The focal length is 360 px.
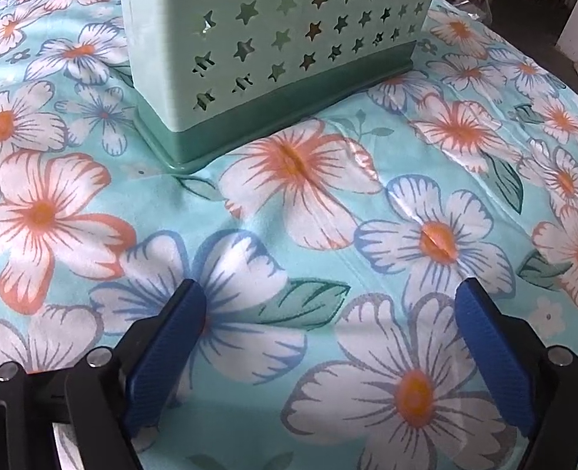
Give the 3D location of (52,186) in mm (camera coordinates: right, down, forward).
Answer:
(-97, -16, 123)

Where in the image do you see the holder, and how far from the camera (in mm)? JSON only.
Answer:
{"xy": [293, 10], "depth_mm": 125}

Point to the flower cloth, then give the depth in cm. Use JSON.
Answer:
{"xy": [34, 221], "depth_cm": 11.3}

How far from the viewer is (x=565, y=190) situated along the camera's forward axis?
6.53 inches

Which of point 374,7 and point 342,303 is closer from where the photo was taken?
point 342,303

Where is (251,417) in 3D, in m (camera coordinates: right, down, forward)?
(-0.012, 0.052, 0.093)

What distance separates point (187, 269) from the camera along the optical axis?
0.385ft

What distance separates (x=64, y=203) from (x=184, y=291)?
6.5cm

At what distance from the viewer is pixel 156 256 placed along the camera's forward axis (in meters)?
0.117

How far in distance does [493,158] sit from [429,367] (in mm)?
126

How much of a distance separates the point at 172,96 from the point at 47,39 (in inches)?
5.79

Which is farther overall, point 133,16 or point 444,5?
point 444,5

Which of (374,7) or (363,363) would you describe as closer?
(363,363)

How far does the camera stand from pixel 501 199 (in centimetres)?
15.6

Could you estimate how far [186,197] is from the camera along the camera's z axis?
0.134 m

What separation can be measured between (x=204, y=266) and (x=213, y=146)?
2.19 inches

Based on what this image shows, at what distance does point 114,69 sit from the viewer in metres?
0.171

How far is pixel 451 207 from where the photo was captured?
148 millimetres

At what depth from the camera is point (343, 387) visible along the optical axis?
101 mm
